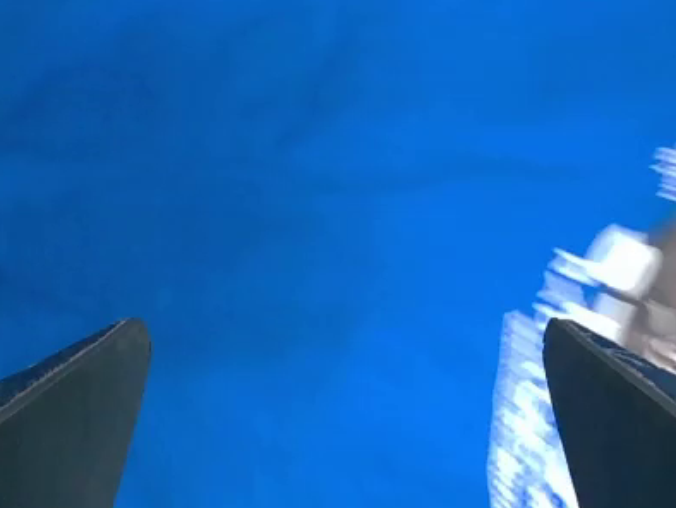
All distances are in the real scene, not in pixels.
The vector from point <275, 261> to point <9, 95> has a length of 111 millimeters.
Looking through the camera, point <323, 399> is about 291 millimeters away.
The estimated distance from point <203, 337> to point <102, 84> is 101 millimeters.
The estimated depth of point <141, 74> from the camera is 239 millimeters.
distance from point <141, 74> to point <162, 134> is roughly 22 millimeters
